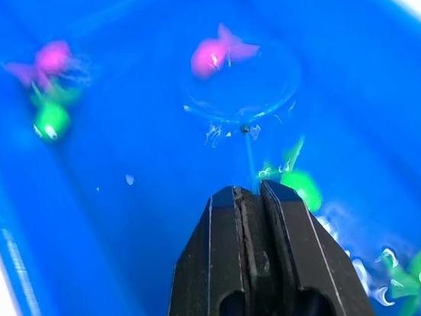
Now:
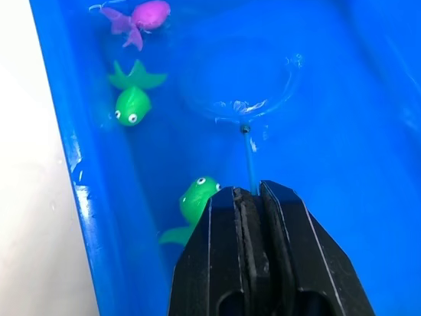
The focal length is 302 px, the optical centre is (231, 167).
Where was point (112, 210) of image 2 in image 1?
[50, 244]
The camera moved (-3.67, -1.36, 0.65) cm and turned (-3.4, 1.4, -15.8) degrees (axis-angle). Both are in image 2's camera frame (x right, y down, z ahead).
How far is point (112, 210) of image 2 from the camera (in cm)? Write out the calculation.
In image 1: (50, 244)
Lens distortion: small
Without the rotation = (50, 244) rotated by (3.4, -1.4, 15.8) degrees = (30, 173)
Parallax in x = 30 - 112 = -82 px
Pixels from centre = 30 - 231 = -201 px
Depth = (focal length × move right - pixels from centre × move ahead) / parallax = (302 × (-3.67) - (-201) × 0.65) / (-82) = (-1108.34 - (-130.65)) / (-82) = -977.69 / (-82) = 11.9 cm
